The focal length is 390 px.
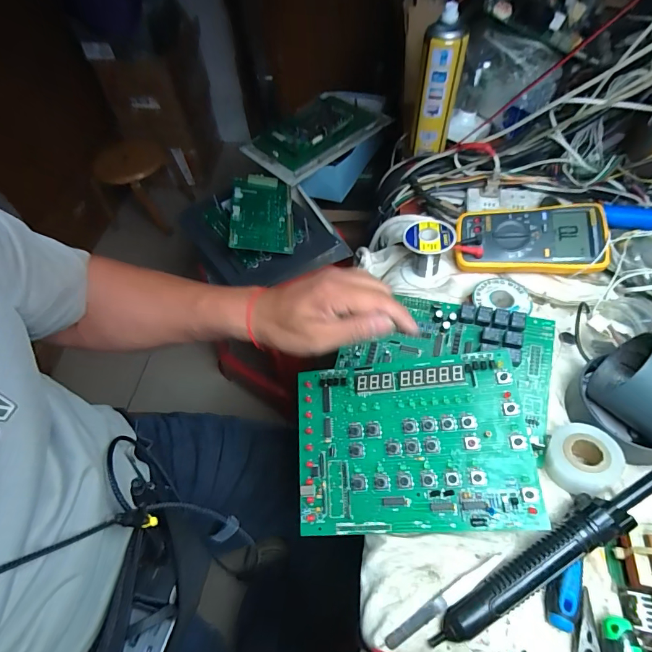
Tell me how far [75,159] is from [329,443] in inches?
57.50

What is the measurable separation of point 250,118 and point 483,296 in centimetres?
180.2

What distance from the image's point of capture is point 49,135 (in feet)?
4.166

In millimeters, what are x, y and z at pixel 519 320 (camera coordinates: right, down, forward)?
(209, -6, 421)

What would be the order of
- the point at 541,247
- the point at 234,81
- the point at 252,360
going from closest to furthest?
the point at 541,247
the point at 252,360
the point at 234,81

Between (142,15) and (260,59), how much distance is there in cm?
52.6

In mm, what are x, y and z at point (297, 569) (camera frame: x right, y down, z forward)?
(-62, 526, 844)

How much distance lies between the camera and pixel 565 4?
65.8 centimetres

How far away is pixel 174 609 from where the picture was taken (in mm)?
361

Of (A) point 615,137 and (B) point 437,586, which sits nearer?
(B) point 437,586

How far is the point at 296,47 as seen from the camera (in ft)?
4.694

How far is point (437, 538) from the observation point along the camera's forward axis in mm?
353

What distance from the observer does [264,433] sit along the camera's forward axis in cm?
58.3

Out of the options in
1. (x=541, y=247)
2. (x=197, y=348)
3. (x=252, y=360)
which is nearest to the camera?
(x=541, y=247)

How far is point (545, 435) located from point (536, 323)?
12.0cm

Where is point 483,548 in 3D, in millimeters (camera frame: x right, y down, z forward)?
(140, 198, 348)

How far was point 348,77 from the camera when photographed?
1520mm

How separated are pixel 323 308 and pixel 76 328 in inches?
9.71

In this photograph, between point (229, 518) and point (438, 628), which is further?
point (229, 518)

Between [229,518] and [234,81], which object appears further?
[234,81]

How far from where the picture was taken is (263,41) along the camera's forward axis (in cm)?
148.0

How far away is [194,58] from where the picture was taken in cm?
125.1

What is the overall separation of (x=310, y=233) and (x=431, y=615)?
64.6 centimetres
